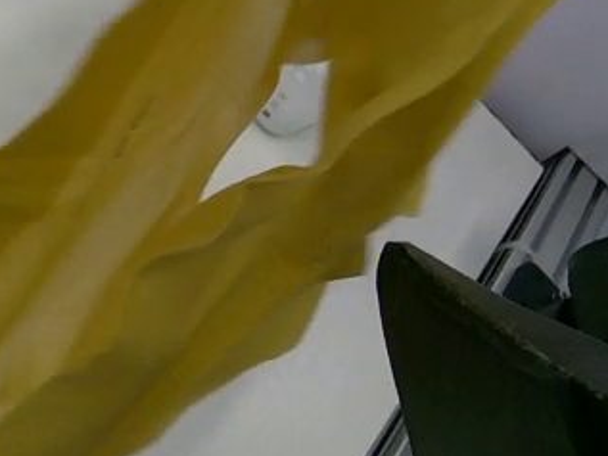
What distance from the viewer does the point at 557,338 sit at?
0.101 meters

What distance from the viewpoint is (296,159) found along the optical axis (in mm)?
555

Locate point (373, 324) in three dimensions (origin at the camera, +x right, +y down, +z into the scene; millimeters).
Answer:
(45, 64, 527)

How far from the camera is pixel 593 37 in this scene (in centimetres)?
70.9

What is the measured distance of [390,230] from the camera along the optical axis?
0.579 m

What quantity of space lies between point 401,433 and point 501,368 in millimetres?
418

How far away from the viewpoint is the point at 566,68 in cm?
73.5

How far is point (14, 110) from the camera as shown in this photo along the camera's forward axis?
432mm

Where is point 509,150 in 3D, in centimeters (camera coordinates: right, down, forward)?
(18.8, -7.4, 72.8)

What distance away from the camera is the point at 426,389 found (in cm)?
12.7

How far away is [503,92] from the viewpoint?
2.553 ft

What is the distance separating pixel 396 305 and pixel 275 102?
386mm

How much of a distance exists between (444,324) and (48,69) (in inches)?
15.99

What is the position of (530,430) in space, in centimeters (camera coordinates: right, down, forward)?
(2.5, 2.2, 9.0)

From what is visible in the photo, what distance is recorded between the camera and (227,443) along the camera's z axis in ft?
1.381
